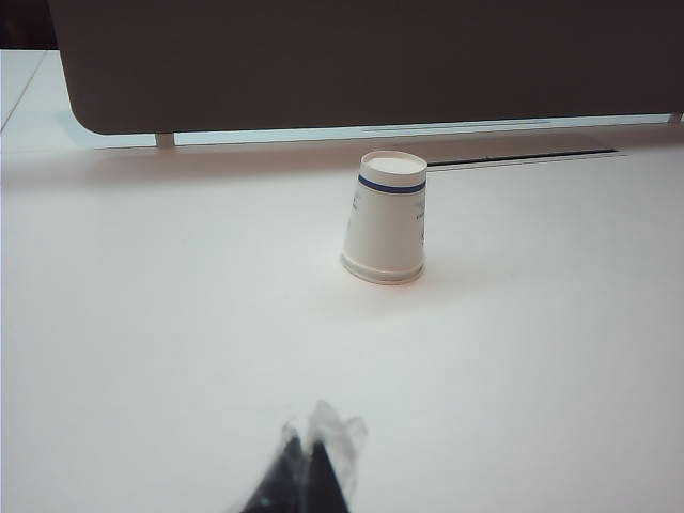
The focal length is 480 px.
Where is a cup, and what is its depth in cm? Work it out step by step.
Location: (386, 217)
Edges: (382, 283), (385, 151)
Size in the image = sqrt((385 - 382)^2 + (283 - 151)^2) = 132 px
True size: about 11.1 cm
Depth = focal length * true size / size in the image = 480 * 11.1 / 132 = 40.4 cm
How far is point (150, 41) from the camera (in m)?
0.568
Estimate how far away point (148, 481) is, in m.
0.243
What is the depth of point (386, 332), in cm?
35.6
